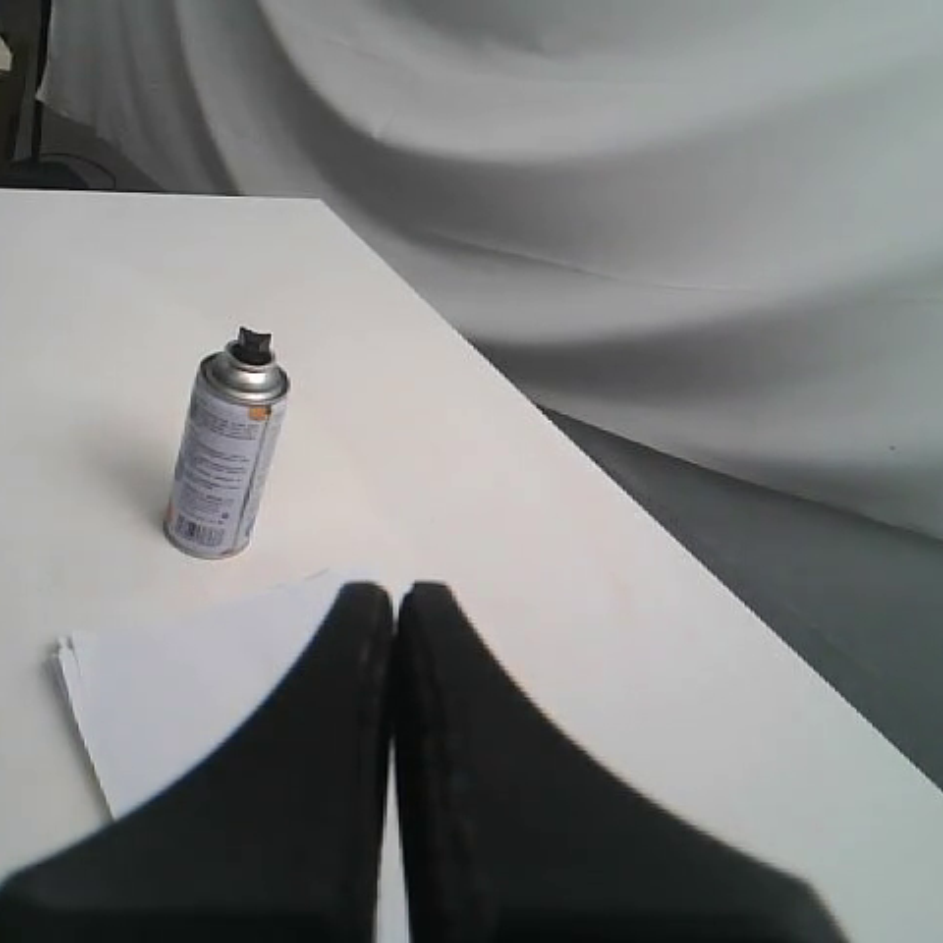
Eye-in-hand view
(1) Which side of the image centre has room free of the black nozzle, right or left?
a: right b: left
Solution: a: right
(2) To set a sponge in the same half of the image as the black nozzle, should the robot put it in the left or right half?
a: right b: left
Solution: b: left
